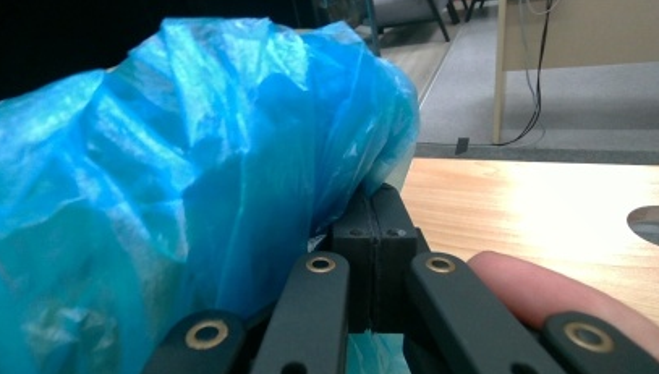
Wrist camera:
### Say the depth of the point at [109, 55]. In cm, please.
105.0

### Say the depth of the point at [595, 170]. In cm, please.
33.5

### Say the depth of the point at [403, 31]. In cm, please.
344.5

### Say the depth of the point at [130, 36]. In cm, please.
110.2

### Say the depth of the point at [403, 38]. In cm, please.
324.0

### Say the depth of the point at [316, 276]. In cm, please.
6.7

